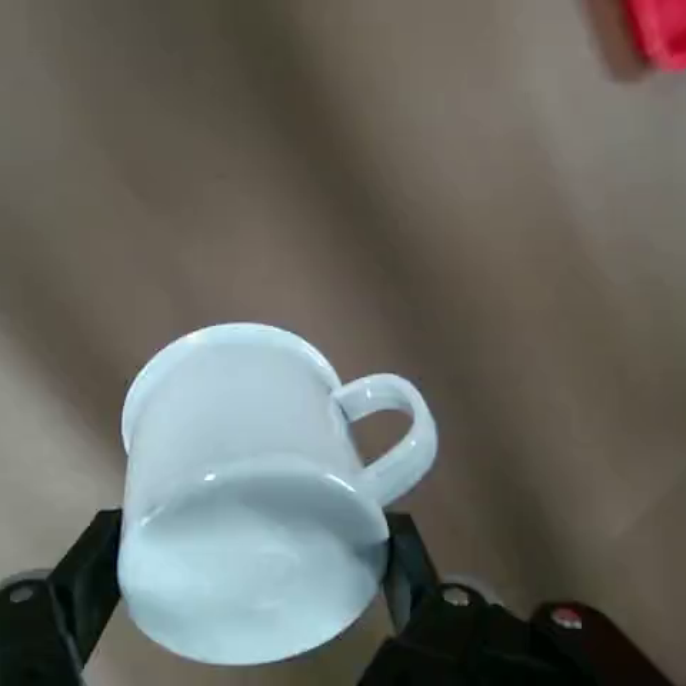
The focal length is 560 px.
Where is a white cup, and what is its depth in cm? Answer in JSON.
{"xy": [253, 543], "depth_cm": 12.7}
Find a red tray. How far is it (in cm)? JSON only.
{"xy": [676, 29], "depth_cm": 53.6}
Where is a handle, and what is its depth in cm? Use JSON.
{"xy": [400, 468], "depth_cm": 13.9}
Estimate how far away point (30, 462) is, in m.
0.407
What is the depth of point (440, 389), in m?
0.509
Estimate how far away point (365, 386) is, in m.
0.156
